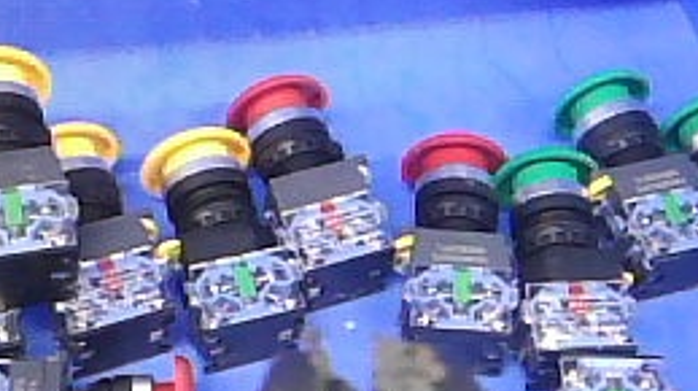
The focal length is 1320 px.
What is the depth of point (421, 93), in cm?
50.9
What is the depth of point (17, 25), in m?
0.506
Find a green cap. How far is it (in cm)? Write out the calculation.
Pixel: (540, 165)
Endpoints: (498, 183), (589, 158)
Size in the image = √((589 - 498)² + (183 - 158)²) = 94 px
Physical size ≈ 3.2 cm
Depth = focal length × physical size / size in the image = 1320 × 3.2 / 94 = 44.9 cm
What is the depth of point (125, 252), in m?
0.415
